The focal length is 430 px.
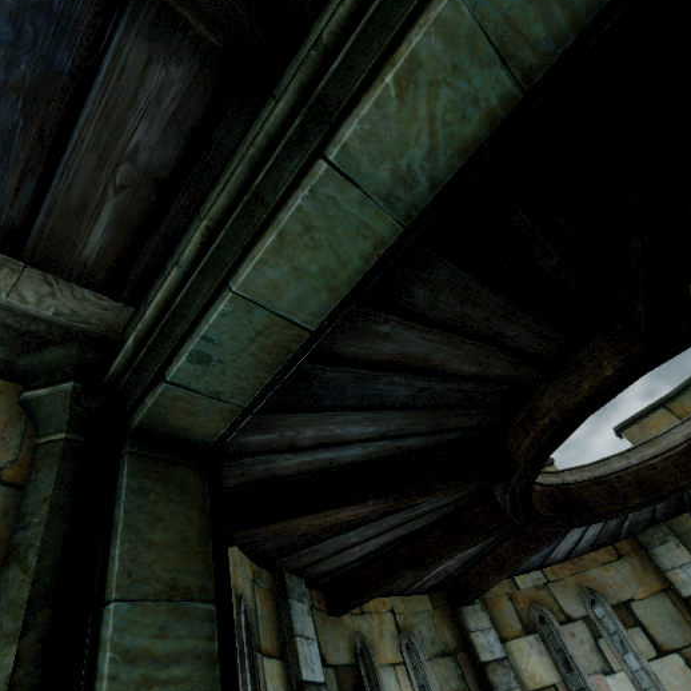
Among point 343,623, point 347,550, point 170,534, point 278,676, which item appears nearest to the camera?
point 170,534

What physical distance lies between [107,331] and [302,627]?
3815 mm

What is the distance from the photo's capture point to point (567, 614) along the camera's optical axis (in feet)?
22.5

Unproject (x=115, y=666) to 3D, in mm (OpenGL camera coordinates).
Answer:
(-671, -932, -1157)

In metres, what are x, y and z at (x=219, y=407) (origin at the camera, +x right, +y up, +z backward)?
(-0.55, -0.27, -1.80)

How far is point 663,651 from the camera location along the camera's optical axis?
6378 millimetres

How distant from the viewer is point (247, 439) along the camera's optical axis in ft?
9.40

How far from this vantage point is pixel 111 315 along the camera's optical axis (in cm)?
209

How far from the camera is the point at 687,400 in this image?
7880 mm

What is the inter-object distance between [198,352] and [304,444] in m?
1.69

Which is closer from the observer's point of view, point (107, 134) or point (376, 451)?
point (107, 134)

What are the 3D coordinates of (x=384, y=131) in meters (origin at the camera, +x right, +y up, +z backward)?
(0.11, 0.61, -1.26)

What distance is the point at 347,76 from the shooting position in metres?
1.24

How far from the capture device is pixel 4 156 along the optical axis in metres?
1.65

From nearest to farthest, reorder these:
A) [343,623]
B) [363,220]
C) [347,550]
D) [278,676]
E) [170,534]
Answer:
[363,220]
[170,534]
[278,676]
[347,550]
[343,623]

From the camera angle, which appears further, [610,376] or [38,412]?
[610,376]

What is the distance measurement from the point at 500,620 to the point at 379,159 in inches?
299

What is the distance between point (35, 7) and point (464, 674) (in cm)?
774

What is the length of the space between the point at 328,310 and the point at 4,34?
1461 mm

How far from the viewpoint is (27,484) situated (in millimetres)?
1416

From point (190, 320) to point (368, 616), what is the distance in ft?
18.6

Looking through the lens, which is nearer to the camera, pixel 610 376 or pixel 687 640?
pixel 610 376

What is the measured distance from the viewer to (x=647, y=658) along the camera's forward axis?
251 inches
